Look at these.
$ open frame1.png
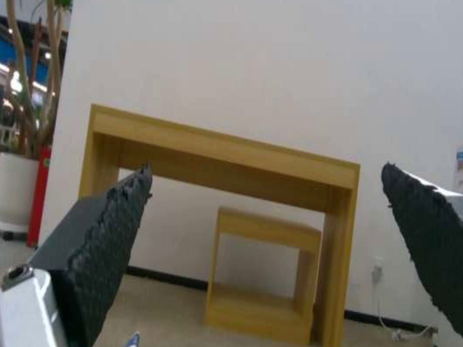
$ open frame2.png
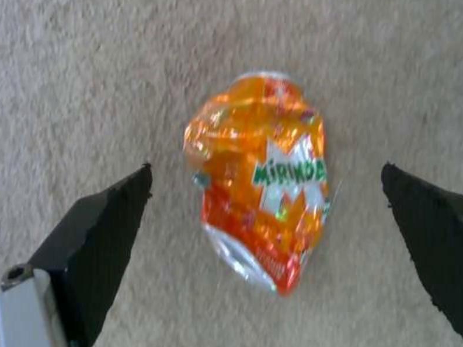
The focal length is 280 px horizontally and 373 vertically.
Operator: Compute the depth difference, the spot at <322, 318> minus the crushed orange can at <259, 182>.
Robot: Something like 0.04 m.
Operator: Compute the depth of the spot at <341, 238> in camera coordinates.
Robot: That's 0.19 m.
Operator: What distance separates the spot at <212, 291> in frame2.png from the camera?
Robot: Looks like 0.21 m.
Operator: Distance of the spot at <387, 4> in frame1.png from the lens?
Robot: The spot at <387, 4> in frame1.png sits about 2.06 m away.
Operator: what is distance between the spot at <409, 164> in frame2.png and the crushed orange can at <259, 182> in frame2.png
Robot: My estimate is 0.10 m.
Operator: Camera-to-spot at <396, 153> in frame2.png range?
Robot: 0.18 m from the camera.
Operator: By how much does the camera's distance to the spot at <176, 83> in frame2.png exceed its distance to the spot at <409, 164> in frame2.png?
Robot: The spot at <176, 83> in frame2.png is 0.04 m farther back.
